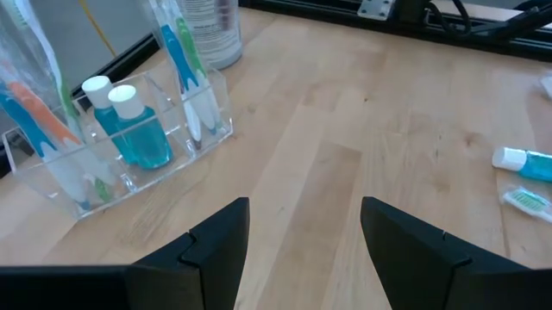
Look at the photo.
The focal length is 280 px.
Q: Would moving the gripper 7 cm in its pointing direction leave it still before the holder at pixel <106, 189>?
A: yes
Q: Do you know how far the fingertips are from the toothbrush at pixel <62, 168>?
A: approx. 20.6 cm
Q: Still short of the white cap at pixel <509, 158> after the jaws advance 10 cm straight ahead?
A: yes
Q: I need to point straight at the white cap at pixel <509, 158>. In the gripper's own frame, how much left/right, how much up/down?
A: right 22.8 cm / down 4.2 cm
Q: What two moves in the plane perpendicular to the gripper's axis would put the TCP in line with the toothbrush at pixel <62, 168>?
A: left 17.7 cm / down 2.5 cm
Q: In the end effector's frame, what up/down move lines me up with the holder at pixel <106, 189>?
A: down 5.8 cm
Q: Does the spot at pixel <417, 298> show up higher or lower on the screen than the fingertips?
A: lower
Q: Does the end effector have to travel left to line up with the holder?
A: yes
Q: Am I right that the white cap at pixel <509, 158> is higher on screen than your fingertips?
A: yes
